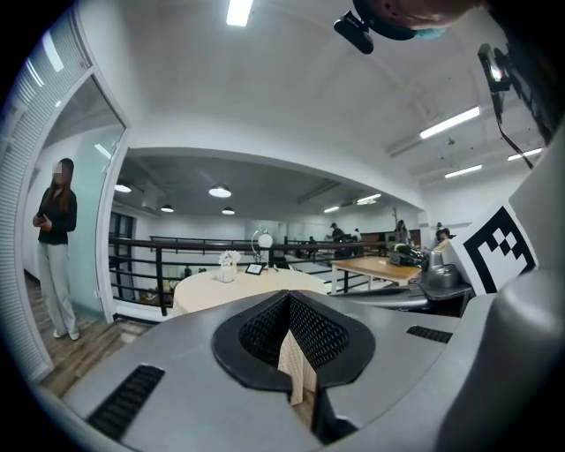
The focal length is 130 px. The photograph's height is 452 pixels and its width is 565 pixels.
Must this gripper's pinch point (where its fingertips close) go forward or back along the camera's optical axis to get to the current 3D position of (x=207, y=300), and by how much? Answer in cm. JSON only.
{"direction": "forward", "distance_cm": 42.5}

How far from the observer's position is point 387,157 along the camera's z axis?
295.5 cm

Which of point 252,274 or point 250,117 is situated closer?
point 252,274

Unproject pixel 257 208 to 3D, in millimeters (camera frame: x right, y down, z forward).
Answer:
(-1217, -702, 5678)

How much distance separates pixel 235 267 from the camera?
3.558 ft

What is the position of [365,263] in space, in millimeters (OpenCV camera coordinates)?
(1012, 493, 1527)

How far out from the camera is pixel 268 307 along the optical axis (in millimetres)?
81

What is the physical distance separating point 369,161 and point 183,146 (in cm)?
343.7

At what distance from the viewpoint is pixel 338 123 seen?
2310 mm

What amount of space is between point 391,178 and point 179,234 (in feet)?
25.311

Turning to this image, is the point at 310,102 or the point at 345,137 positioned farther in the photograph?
the point at 345,137

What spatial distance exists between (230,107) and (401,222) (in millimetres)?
4557

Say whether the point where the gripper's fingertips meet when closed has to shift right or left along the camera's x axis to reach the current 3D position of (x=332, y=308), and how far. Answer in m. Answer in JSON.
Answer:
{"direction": "right", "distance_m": 0.022}

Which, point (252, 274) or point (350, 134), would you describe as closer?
point (252, 274)

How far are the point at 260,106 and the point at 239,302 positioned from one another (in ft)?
8.640

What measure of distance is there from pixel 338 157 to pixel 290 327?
2647 mm

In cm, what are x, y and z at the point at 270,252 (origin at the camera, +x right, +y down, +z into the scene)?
(-18.4, 34.5, 161.7)

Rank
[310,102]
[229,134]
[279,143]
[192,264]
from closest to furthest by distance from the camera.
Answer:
[192,264]
[229,134]
[279,143]
[310,102]

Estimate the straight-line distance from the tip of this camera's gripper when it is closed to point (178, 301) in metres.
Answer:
0.690

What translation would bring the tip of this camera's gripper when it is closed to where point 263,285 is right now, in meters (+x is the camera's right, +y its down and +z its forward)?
(-0.151, 0.341, 0.708)

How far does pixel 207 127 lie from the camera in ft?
4.677

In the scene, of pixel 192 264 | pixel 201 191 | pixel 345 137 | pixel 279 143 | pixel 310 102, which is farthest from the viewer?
pixel 201 191

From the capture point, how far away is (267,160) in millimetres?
1741

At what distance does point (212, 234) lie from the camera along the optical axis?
5383 mm

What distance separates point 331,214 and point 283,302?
6.231 metres

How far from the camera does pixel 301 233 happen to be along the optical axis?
598.2 cm

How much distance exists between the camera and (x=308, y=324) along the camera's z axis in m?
0.078
